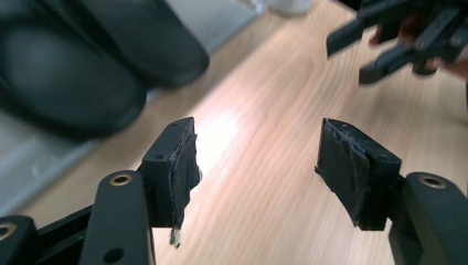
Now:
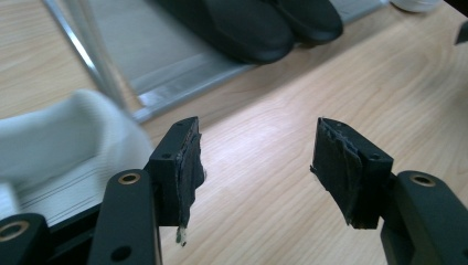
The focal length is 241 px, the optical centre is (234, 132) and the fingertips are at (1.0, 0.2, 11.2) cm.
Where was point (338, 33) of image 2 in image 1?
[204, 66]
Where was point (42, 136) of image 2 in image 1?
out of view
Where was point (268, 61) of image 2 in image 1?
[120, 128]
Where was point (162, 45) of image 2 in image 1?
out of view
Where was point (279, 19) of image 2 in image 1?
[123, 70]
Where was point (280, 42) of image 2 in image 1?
[125, 101]
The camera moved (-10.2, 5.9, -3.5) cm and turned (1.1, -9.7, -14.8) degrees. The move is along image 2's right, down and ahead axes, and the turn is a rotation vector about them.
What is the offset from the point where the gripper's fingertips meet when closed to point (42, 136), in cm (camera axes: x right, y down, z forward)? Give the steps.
Same point in image 1: out of view, so can't triangulate
Depth by eye ≈ 15.3 cm
Right of the camera = (x - centre x) * depth / focal length = (42 - 234) * 15.3 / 241 = -12.2 cm
Down from the camera = (y - centre y) * depth / focal length = (136 - 132) * 15.3 / 241 = 0.3 cm
Offset = (right, down, depth) - fingertips = (-12.2, 0.3, 15.3) - (1.0, 0.2, 11.2) = (-13.2, 0.1, 4.1) cm
Between the fingers? no
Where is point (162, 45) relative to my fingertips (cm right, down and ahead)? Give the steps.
Same point in image 1: out of view, so can't triangulate
Depth by eye ≈ 26.6 cm
Right of the camera = (x - centre x) * depth / focal length = (162 - 234) * 26.6 / 241 = -7.9 cm
Down from the camera = (y - centre y) * depth / focal length = (45 - 132) * 26.6 / 241 = -9.6 cm
Offset = (right, down, depth) - fingertips = (-7.9, -9.6, 26.6) - (1.0, 0.2, 11.2) = (-8.9, -9.8, 15.4) cm
Between the fingers? no
